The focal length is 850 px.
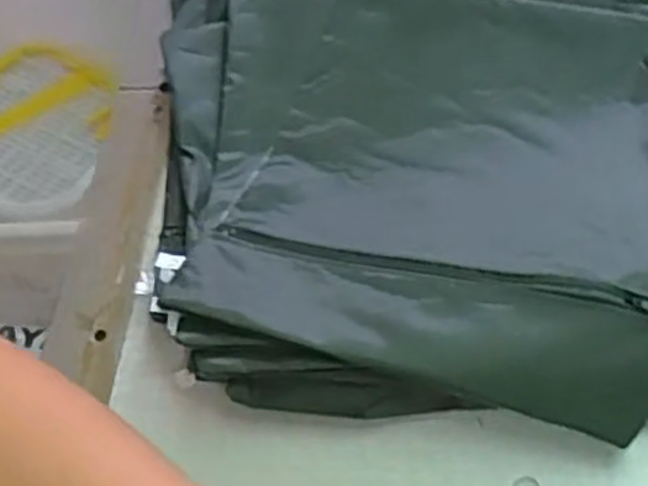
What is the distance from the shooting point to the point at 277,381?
44.9 cm

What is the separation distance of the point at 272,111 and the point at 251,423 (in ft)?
0.730

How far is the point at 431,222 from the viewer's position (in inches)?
19.99

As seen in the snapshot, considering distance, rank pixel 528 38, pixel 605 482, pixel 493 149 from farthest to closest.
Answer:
pixel 528 38
pixel 493 149
pixel 605 482

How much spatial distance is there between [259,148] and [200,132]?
0.136ft

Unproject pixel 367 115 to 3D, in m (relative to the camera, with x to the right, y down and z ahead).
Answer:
(0.030, -0.084, 0.578)

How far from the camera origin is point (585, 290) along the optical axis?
17.71 inches

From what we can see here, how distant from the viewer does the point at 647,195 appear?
0.494m

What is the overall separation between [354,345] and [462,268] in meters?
0.077

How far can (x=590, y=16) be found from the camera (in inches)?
24.06

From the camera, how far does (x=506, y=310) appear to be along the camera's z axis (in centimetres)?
44.9

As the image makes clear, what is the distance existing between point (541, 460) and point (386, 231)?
160 millimetres

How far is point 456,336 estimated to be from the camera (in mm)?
443

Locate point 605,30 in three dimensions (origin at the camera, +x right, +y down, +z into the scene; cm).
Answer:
(19.7, -14.7, 60.1)

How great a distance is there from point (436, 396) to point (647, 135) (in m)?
0.232

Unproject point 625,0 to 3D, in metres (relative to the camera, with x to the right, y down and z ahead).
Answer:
(0.215, -0.171, 0.616)

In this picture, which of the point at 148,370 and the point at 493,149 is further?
the point at 493,149

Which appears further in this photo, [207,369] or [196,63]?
[196,63]

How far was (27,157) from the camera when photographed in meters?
1.646

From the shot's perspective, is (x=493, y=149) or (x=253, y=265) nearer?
(x=253, y=265)

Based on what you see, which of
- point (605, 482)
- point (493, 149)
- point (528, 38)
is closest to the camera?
point (605, 482)

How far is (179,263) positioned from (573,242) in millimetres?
224

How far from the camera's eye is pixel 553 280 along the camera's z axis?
45.6cm
